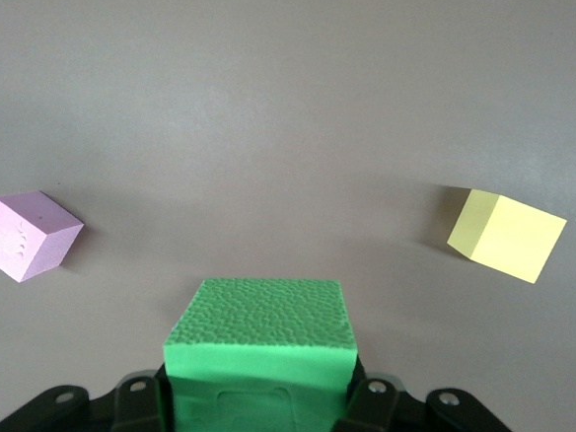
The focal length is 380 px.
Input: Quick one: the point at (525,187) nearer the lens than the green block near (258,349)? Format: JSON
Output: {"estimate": false}
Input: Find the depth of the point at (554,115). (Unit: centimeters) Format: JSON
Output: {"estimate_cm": 36.2}
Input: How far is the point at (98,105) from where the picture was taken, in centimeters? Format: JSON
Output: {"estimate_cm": 39.8}
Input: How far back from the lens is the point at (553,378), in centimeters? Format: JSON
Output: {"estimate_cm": 40.2}
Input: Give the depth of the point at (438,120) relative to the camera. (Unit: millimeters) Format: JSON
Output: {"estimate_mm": 372}
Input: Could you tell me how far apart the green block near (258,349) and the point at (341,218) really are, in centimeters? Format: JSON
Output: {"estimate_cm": 28.8}
